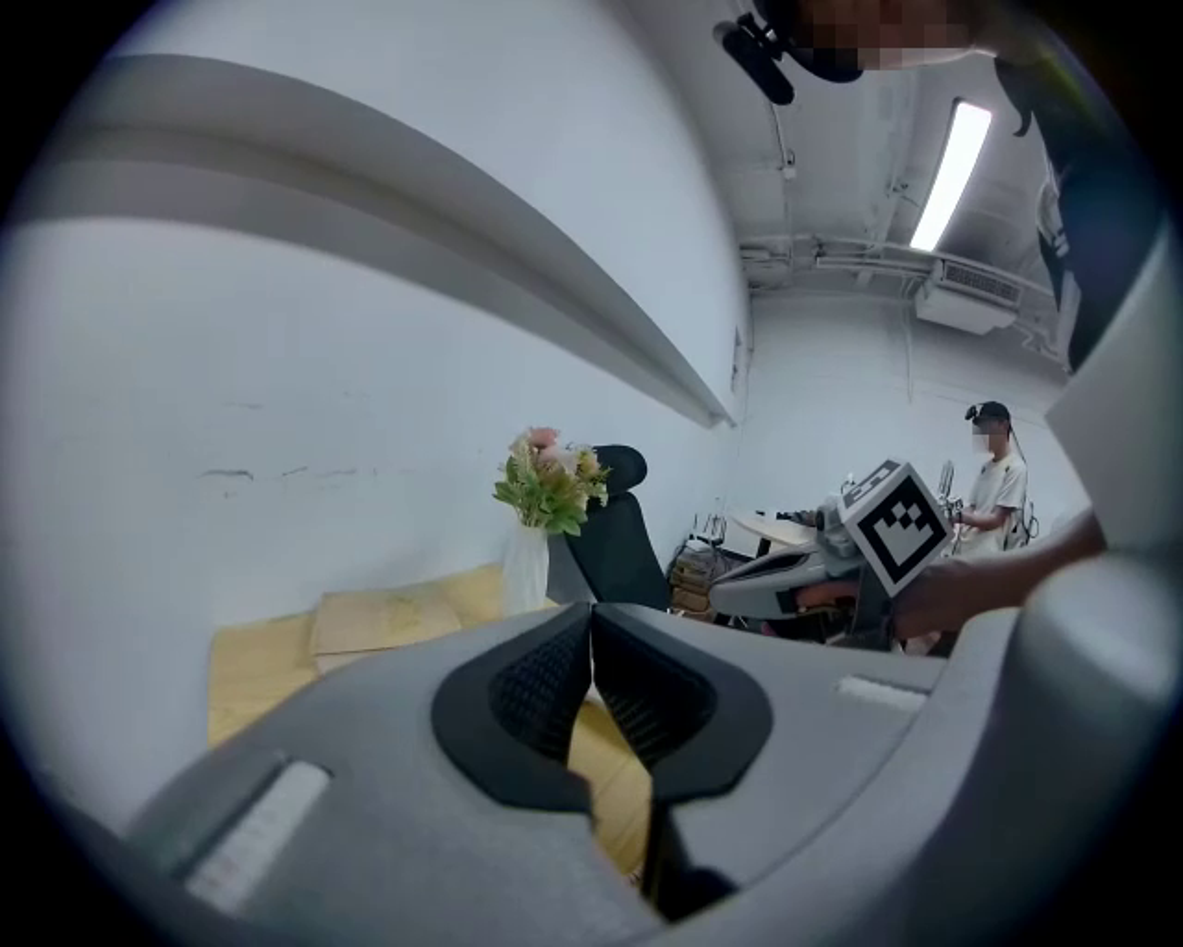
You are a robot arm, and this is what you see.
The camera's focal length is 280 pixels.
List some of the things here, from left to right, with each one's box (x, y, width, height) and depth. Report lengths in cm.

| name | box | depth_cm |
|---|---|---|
| flower bouquet | [494, 427, 114, 191] | 38.9 |
| white vase | [503, 523, 46, 95] | 40.5 |
| black office chair | [547, 446, 124, 164] | 81.8 |
| white round table | [728, 512, 89, 39] | 139.0 |

